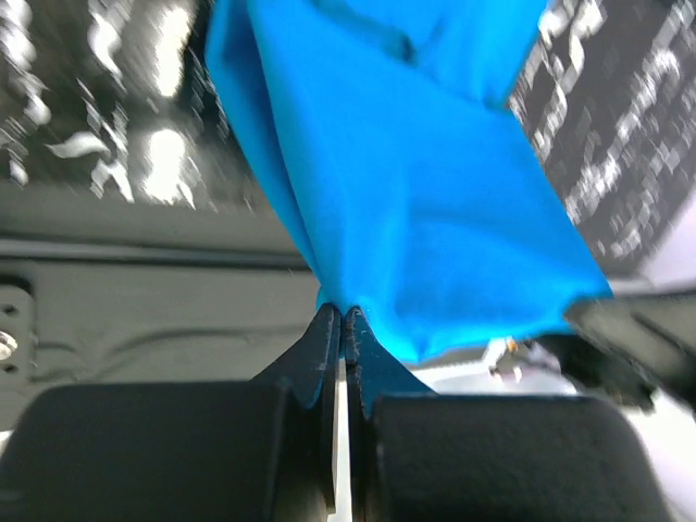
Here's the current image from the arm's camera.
- Can you tell how far the surface at (144, 33) is from the camera? I need it in cm.
- Approximately 20.2 centimetres
- Report the depth value at the surface at (238, 306). I need it in cm.
- Approximately 30.6 centimetres
- Depth-wise, the surface at (596, 161) or the surface at (406, 106): which comes first?
- The surface at (406, 106)
